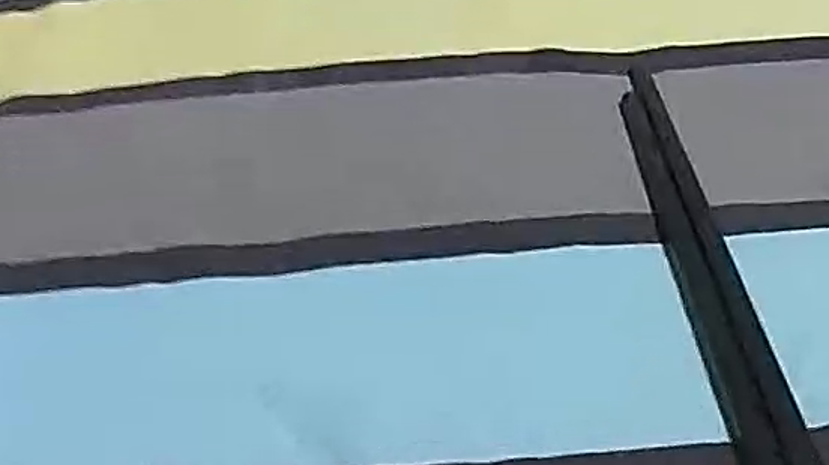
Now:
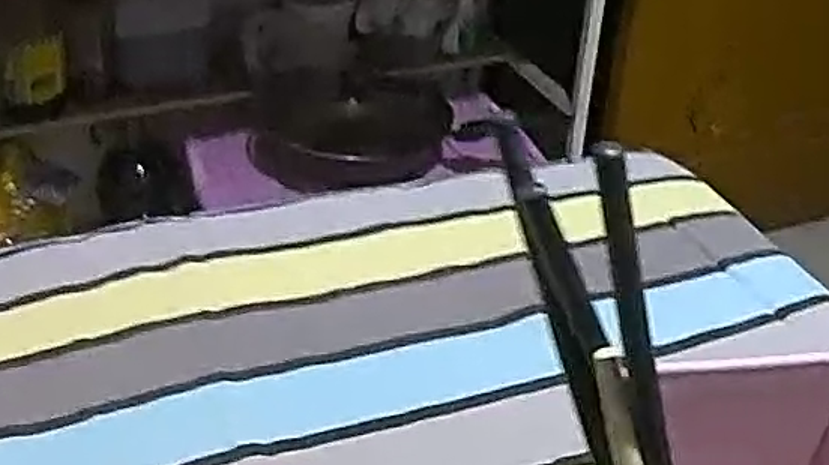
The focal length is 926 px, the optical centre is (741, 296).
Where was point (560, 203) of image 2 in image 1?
out of view
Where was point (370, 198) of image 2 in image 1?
out of view
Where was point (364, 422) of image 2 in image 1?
out of view
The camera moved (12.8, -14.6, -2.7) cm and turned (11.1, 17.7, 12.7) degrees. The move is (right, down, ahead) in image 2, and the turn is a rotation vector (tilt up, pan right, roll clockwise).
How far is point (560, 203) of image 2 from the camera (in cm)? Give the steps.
Same point in image 1: out of view, so can't triangulate
Depth ≈ 56.5 cm
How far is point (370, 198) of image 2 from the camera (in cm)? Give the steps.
Same point in image 1: out of view, so can't triangulate
Depth ≈ 52.2 cm
